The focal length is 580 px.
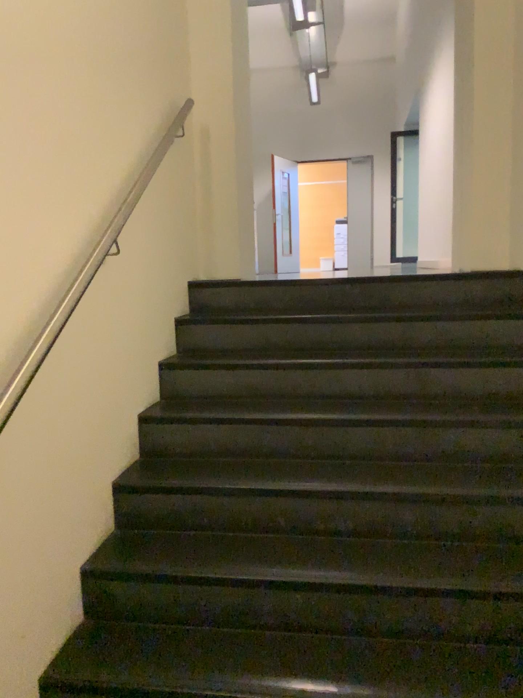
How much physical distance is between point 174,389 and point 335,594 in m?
1.10

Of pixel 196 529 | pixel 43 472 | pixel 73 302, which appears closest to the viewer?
pixel 43 472

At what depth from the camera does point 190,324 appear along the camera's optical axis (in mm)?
2785

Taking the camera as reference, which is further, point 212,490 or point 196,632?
point 212,490

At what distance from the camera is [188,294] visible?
114 inches

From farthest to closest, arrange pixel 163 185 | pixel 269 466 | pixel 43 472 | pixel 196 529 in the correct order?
pixel 163 185 > pixel 269 466 > pixel 196 529 > pixel 43 472

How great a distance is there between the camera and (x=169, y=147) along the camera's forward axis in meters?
2.58

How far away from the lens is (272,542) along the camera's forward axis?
1.88m

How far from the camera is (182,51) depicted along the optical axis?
304 centimetres

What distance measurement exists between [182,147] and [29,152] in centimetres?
146

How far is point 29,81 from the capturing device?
1483 mm

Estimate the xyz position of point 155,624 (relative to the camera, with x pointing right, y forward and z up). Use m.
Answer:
(-0.31, 1.71, -0.84)

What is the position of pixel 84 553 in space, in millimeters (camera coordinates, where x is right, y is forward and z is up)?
(-540, 1777, -651)

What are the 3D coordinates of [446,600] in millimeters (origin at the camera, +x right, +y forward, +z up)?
(520, 1613, -720)

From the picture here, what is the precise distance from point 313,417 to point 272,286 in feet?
2.92

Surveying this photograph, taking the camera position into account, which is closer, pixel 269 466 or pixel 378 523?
pixel 378 523

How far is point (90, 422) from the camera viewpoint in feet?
5.95

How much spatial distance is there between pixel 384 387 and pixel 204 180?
5.35 feet

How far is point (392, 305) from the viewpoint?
8.89 ft

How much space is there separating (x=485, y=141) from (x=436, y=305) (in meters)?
0.97

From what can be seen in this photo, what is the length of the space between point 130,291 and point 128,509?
0.79m

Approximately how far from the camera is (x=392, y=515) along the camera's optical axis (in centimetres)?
187

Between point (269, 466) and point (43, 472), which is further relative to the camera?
point (269, 466)
